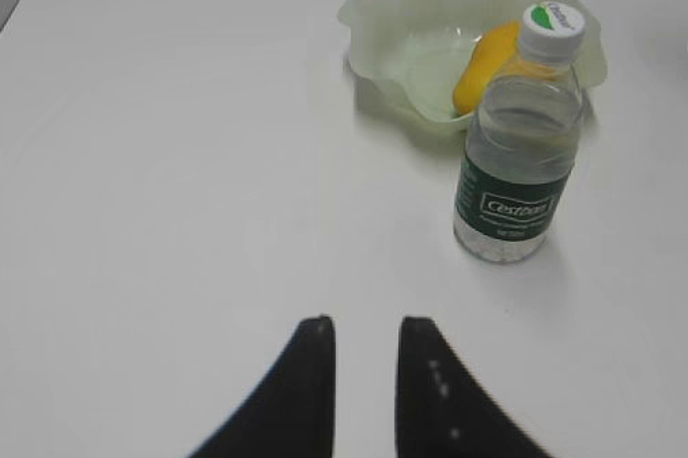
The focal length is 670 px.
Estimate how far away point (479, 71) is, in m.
0.512
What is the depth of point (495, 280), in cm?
42.7
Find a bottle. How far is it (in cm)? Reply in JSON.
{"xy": [524, 133], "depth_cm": 36.1}
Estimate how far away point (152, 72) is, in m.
0.564
